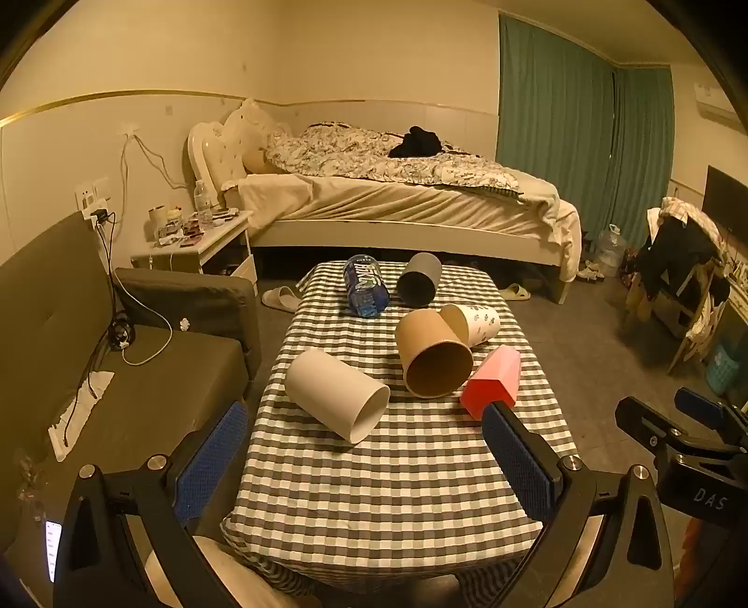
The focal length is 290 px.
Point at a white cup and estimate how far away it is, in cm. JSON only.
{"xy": [337, 395], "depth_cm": 27.5}
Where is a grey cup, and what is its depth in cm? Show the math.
Position in the image: (418, 278)
Opposite edges: (404, 270), (437, 289)
Size in the image = √((437 - 404)² + (289 - 270)²) = 38 px
Real size ≈ 6.7 cm
Depth = focal length · real size / size in the image = 290 · 6.7 / 38 = 51.1 cm
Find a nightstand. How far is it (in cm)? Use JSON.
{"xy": [206, 240], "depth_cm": 93.7}
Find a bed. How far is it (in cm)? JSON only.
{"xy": [398, 197], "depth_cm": 126.7}
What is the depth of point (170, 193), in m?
1.072
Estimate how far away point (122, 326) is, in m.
0.693
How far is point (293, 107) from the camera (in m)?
2.198
